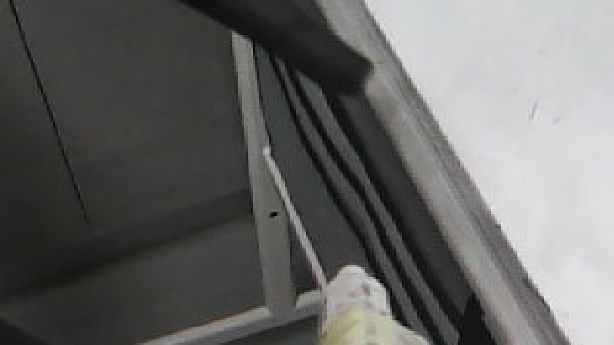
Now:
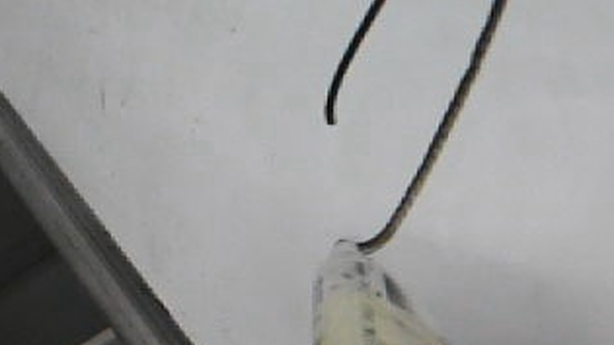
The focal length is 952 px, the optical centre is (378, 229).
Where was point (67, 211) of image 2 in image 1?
[459, 198]
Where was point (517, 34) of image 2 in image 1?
out of view
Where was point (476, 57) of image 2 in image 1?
out of view
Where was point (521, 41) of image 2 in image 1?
out of view
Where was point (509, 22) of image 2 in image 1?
out of view
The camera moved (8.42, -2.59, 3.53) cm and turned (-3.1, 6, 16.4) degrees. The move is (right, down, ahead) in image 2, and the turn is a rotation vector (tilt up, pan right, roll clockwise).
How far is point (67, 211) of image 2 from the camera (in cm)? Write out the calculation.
Match in image 1: (459, 198)
Lens distortion: small
Corrected for the turn = (459, 198) rotated by (3.1, -6, -16.4) degrees = (341, 140)
Disparity in x = 341 - 67 = 274 px
Pixels from centre = 341 - 378 = -37 px
Depth = (focal length × move right - pixels from centre × move ahead) / disparity = (952 × 8.42 - (-37) × 3.53) / 274 = (8015.84 - (-130.61)) / 274 = 8146.45 / 274 = 29.7 cm
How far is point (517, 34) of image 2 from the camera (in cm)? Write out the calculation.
Match in image 1: out of view, so can't triangulate
Depth by eye ≈ 17.9 cm
